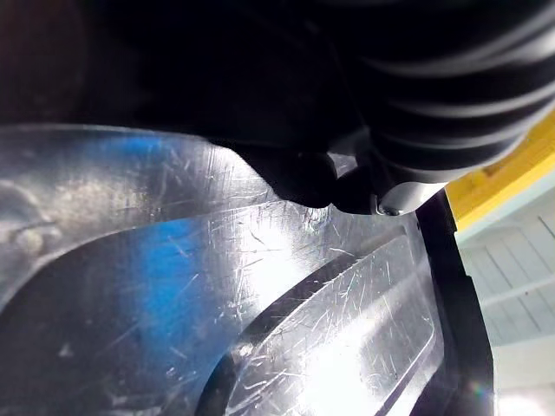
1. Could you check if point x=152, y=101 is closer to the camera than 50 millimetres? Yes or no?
No
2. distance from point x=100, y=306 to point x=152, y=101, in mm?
53 millimetres
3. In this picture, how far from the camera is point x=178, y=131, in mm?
78 millimetres
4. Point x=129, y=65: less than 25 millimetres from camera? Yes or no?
No
